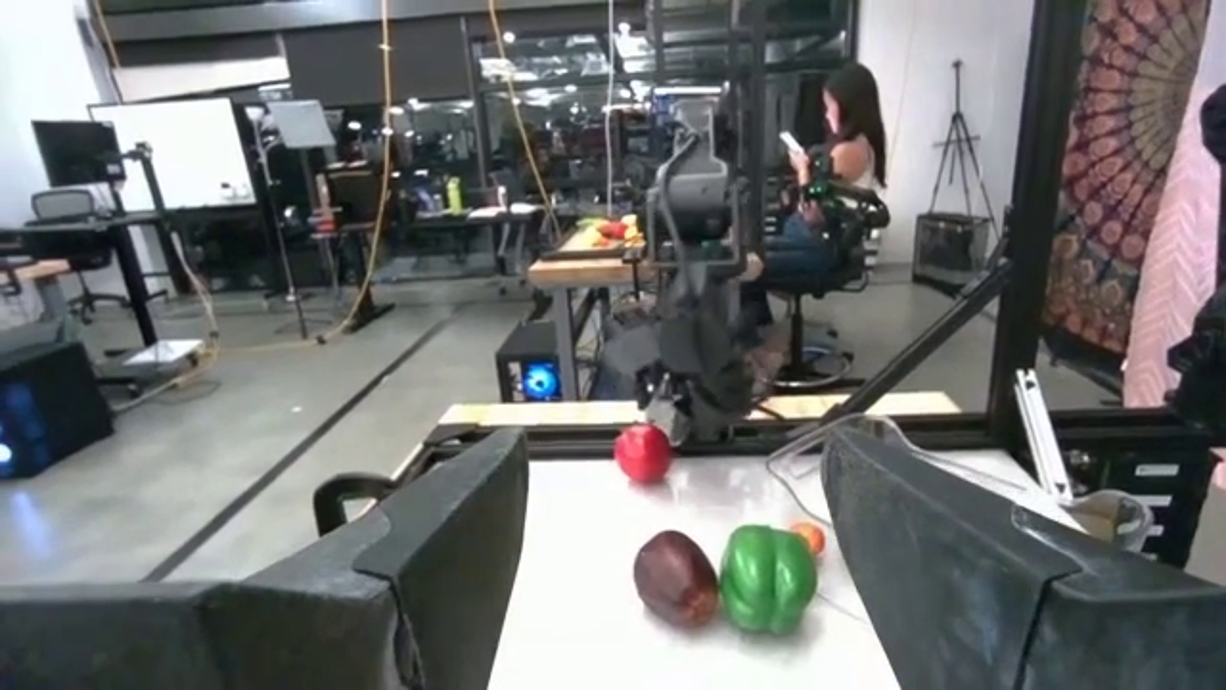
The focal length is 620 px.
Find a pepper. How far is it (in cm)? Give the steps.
Pixel: (769, 572)
Edge pixels: (764, 630), (772, 529)
Span in the image = sqrt((772 - 764)^2 + (630 - 529)^2) = 101 px
Actual span ≈ 7.9 cm
Distance from the camera = focal length * actual span / span in the image = 620 * 7.9 / 101 = 48.5 cm
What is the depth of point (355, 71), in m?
4.319
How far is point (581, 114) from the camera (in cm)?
450.8
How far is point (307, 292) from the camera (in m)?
4.531
